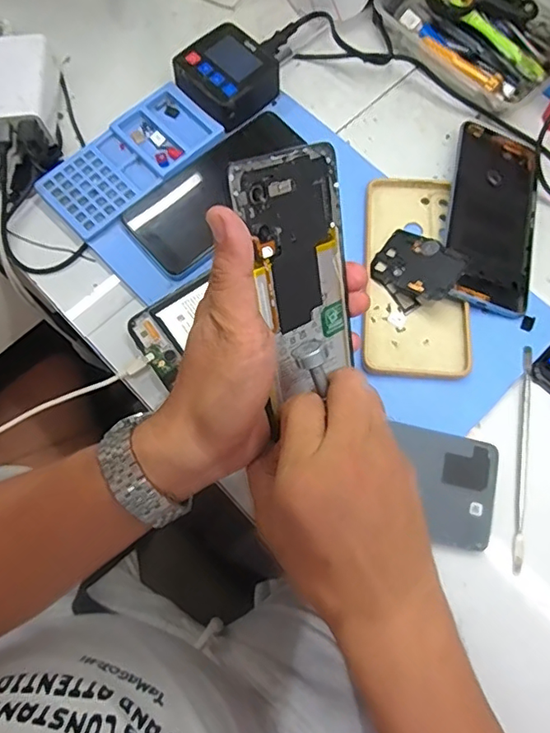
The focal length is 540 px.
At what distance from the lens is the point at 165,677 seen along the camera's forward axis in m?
0.381

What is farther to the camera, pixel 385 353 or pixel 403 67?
pixel 403 67

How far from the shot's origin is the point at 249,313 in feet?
0.878

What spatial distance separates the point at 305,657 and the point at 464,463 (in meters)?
0.264

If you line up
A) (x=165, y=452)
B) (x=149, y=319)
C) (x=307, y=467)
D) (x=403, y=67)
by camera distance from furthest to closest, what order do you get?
(x=403, y=67) → (x=149, y=319) → (x=165, y=452) → (x=307, y=467)

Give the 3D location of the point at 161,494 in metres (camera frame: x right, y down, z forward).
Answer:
(-0.063, 0.071, 0.297)

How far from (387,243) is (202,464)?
0.242 m

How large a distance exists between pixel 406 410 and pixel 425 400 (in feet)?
0.053

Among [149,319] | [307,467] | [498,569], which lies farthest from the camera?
[149,319]

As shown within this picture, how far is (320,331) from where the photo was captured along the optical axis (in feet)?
1.077

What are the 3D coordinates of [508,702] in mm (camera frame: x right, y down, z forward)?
(149, 214, 338)

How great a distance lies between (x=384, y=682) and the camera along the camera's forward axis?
25.1cm

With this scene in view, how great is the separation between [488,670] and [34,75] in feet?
1.851

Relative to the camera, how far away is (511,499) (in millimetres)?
373

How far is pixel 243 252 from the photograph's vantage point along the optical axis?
0.261m

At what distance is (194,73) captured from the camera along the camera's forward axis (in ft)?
1.482

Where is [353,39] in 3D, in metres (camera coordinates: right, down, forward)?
(0.076, -0.314, 0.522)

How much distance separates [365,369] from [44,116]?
34.9 centimetres

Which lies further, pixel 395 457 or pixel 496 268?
pixel 496 268

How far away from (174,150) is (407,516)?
352 millimetres

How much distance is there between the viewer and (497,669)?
0.345 m

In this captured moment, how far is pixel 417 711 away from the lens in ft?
0.805

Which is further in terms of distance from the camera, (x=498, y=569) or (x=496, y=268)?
(x=496, y=268)
